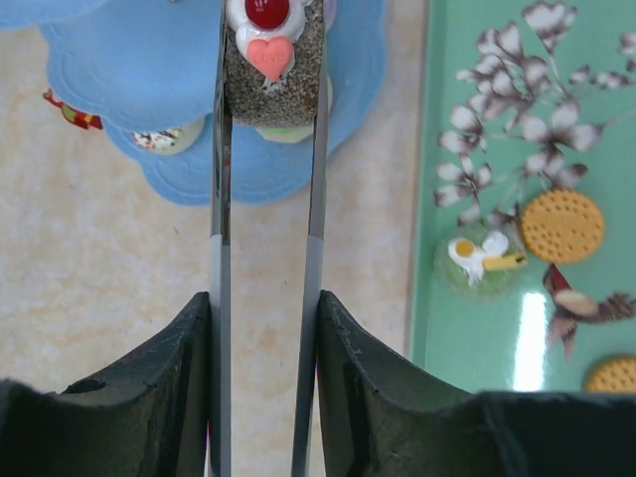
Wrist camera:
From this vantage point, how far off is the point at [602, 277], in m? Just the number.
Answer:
0.29
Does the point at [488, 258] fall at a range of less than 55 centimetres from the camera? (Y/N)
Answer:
Y
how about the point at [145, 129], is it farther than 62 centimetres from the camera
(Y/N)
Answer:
N
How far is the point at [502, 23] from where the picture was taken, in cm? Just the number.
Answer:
32
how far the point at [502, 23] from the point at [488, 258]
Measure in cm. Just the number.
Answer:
17
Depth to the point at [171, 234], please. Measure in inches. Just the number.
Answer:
15
